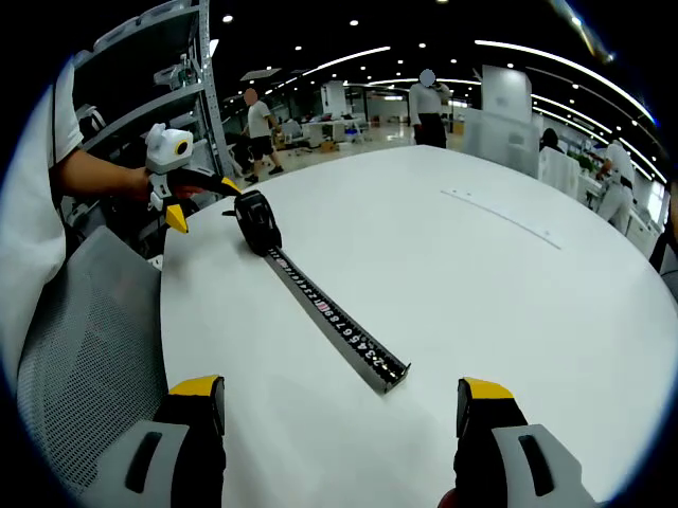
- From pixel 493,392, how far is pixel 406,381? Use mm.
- 88 millimetres
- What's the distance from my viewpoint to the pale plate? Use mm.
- I don't see the pale plate anywhere in the frame.
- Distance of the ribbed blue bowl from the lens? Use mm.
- I'd need a view that shows the ribbed blue bowl, and this one doesn't.
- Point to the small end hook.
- 394,375
